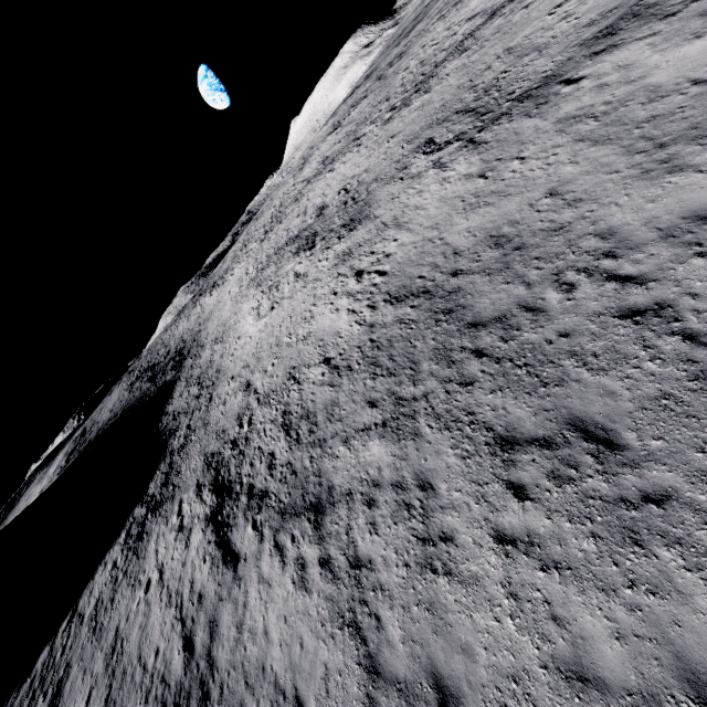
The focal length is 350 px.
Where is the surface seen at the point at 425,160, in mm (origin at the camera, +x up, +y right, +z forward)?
(11605, 4356, 21281)

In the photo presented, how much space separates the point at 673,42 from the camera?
39.3 ft

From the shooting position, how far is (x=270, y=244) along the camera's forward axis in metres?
45.9

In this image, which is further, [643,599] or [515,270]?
[515,270]

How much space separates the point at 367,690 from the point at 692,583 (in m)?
6.53

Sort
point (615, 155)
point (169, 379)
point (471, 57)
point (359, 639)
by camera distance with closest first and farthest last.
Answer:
point (359, 639), point (615, 155), point (471, 57), point (169, 379)

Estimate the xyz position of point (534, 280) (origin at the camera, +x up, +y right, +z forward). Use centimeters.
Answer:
(221, 542, 1062)

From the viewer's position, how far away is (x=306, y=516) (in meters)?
11.9

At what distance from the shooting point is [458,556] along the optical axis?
7832 mm

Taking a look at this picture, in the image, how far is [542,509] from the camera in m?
7.21

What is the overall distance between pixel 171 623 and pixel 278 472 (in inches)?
268

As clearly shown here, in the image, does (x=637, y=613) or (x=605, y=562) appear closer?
(x=637, y=613)

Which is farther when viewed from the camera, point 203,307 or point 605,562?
point 203,307

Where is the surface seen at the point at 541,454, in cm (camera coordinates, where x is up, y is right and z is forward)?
(-223, 416, 780)

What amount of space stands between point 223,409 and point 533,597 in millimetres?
20801

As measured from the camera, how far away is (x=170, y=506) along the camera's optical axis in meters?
20.2

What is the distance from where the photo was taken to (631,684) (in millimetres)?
5223

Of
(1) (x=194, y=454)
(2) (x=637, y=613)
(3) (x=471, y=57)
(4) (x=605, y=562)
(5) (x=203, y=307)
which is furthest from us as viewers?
(5) (x=203, y=307)

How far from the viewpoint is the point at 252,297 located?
37.1m

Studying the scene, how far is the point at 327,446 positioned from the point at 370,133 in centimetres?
3482

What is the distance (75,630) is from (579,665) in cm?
2477

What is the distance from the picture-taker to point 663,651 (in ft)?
17.0

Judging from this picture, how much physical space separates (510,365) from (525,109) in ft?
45.4
